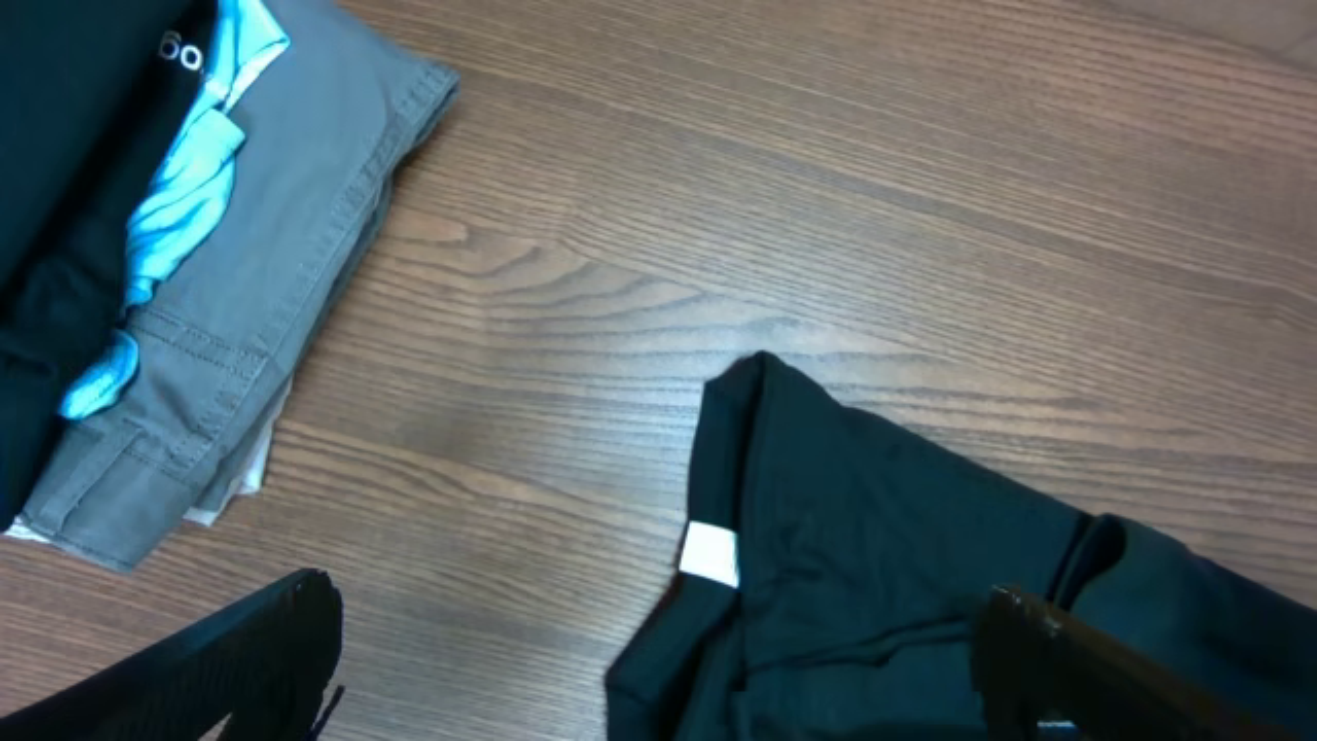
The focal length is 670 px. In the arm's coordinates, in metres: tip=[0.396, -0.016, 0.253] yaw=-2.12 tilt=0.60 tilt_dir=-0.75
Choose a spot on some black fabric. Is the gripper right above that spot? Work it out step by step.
Black fabric: pixel (62, 299)
Going straight down, the gripper lands at: (590, 499)
Offset right in the picture ≈ -0.197 m
Offset up in the picture ≈ 0.076 m
Picture right, in the arm's axes = (cos(yaw), sin(yaw)) = (cos(-2.12), sin(-2.12)) = (-0.522, -0.853)
Picture up, in the arm's axes = (-sin(yaw), cos(yaw)) = (0.853, -0.522)
Move = offset right × picture right + offset up × picture up = -0.197 × (-0.522, -0.853) + 0.076 × (0.853, -0.522) = (0.168, 0.128) m
Goal = tip + move = (0.396, -0.016) + (0.168, 0.128) = (0.564, 0.112) m
Distance to move = √(0.168² + 0.128²) = 0.211 m
Lined up (within 0.02 m)? 0.211 ≥ 0.02, so no
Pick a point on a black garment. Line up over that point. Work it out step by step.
Black garment: pixel (815, 655)
Going straight down, the gripper lands at: (590, 499)
Offset right in the picture ≈ 0.121 m
Offset up in the picture ≈ -0.082 m
Picture right, in the arm's axes = (cos(yaw), sin(yaw)) = (cos(-2.12), sin(-2.12)) = (-0.522, -0.853)
Picture up, in the arm's axes = (-sin(yaw), cos(yaw)) = (0.853, -0.522)
Move = offset right × picture right + offset up × picture up = 0.121 × (-0.522, -0.853) + (-0.082) × (0.853, -0.522) = (-0.133, -0.060) m
Goal = tip + move = (0.396, -0.016) + (-0.133, -0.060) = (0.263, -0.076) m
Distance to move = √((-0.133)² + (-0.060)²) = 0.146 m
Lined up before the move (within 0.02 m)? 0.146 ≥ 0.02, so no
